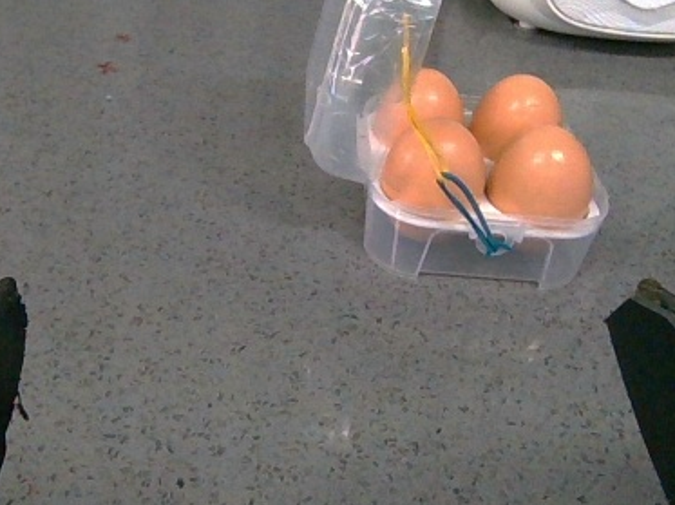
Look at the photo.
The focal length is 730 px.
Operator: In a list sorted by decreasing x-coordinate, would an object exactly at the image centre come before or after the egg near [541, 174]?
Robot: After
Operator: To blur out the egg near [541, 174] for privacy, which half of the image should I blur, left or right?
Robot: Right
